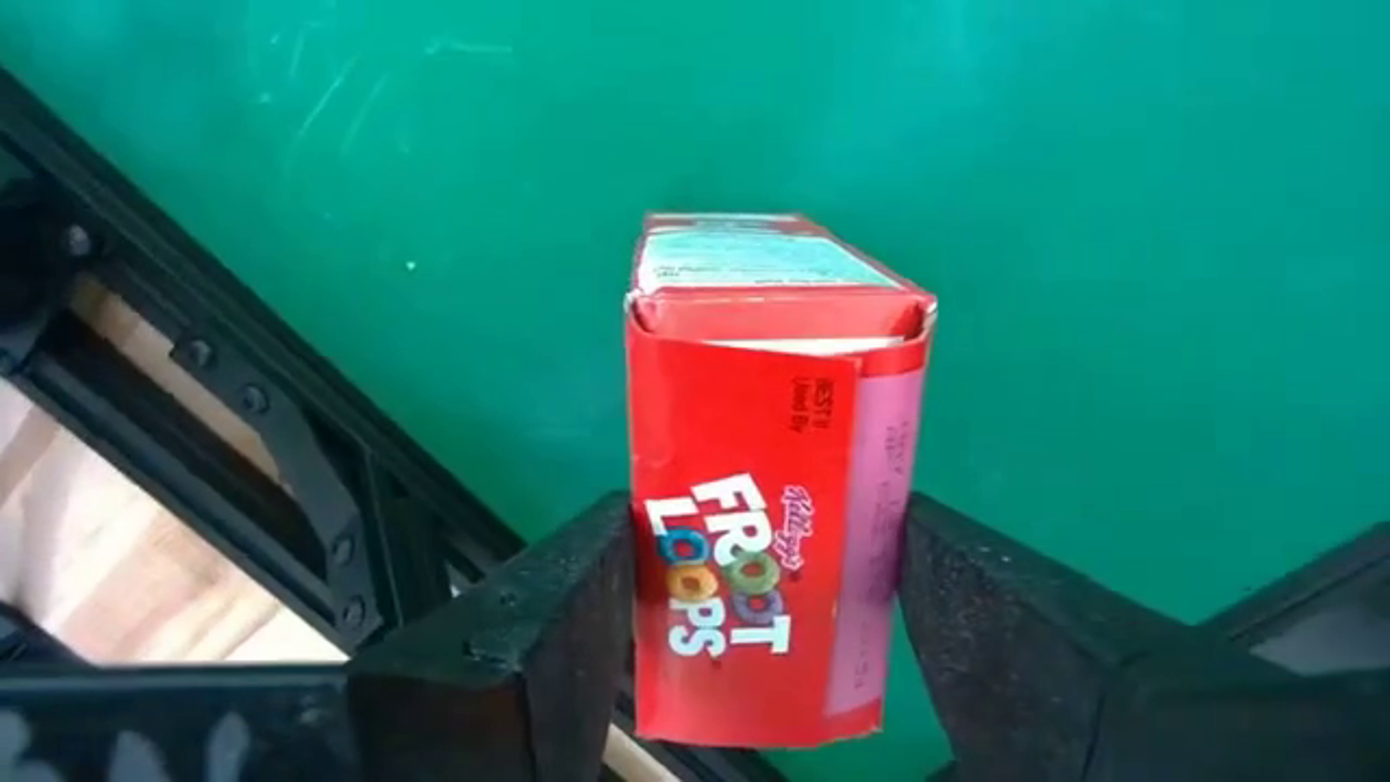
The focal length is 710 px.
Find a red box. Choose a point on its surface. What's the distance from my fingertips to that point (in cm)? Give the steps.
Where the fingertips would meet: pixel (766, 521), depth ≈ 11.0 cm
Red box: pixel (778, 329), depth ≈ 9.0 cm
Forward = object depth − fingertip depth = 9.0 − 11.0 = -2.0 cm
Right of the fingertips ≈ 0.0 cm
Down from the fingertips ≈ -2.8 cm
Distance = √(forward² + right² + down²) = √((-2.0)² + 0.0² + (-2.8)²) = 3.4 cm
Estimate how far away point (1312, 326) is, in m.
0.210
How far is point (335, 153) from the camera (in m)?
0.207
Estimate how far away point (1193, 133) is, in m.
0.193
